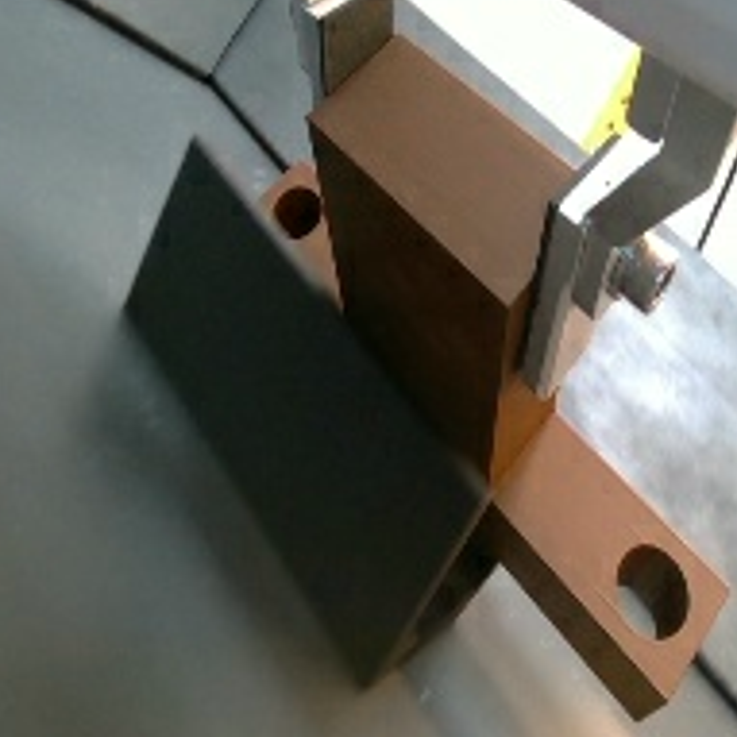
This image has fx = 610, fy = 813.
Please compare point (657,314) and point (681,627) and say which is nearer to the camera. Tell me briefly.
The nearer one is point (681,627).
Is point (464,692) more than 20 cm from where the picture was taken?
No
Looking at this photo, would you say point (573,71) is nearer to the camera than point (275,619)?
No
